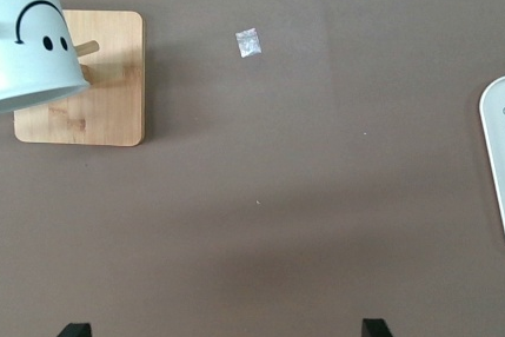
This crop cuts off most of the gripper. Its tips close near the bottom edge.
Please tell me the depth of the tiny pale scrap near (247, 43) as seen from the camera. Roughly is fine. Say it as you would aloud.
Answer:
Five hundred forty millimetres
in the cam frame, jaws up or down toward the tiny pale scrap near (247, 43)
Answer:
Up
